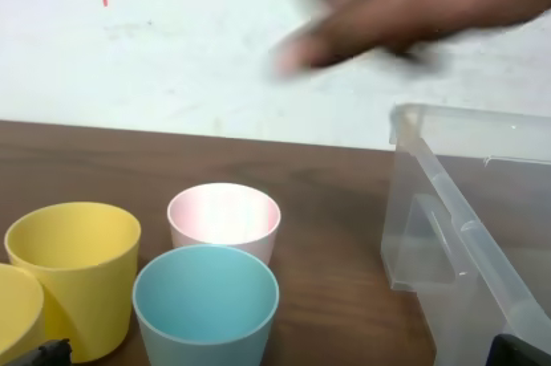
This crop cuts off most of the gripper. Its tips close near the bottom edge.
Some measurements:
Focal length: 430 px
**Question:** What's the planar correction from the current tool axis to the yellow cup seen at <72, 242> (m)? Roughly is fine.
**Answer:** left by 0.14 metres, down by 0.09 metres

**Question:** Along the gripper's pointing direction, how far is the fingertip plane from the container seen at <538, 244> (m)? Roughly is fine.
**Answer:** 0.29 metres

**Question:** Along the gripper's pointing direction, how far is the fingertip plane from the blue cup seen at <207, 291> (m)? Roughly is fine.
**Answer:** 0.15 metres

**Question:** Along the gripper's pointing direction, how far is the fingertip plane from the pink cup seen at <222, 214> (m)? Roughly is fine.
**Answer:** 0.26 metres

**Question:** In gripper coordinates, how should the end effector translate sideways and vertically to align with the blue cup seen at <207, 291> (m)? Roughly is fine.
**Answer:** left by 0.04 metres, down by 0.10 metres

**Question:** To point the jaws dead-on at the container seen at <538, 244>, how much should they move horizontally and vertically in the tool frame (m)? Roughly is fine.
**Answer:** right by 0.26 metres, down by 0.14 metres

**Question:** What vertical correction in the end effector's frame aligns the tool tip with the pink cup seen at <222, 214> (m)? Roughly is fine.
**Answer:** down by 0.09 metres

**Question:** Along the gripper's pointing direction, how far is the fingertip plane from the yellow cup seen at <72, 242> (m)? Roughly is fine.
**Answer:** 0.19 metres

